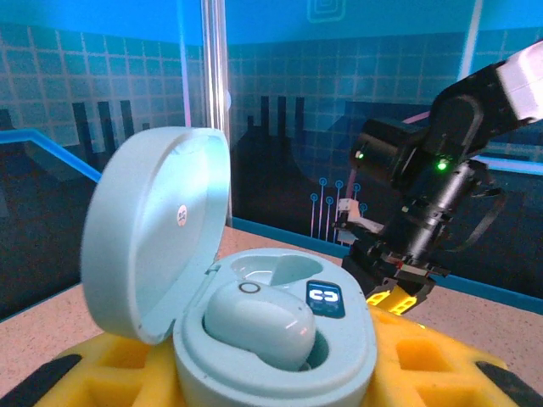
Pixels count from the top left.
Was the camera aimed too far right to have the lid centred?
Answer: yes
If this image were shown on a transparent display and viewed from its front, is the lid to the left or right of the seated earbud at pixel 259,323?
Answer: left
